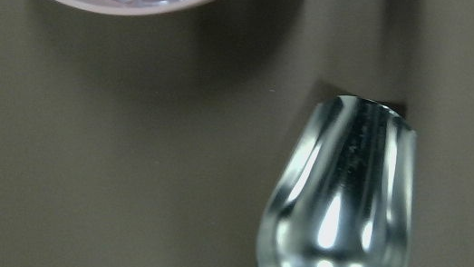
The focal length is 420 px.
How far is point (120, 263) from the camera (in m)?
0.32
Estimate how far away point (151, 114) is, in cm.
31.1
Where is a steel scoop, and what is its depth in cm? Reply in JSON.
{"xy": [333, 246], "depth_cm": 27.7}
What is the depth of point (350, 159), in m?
0.28
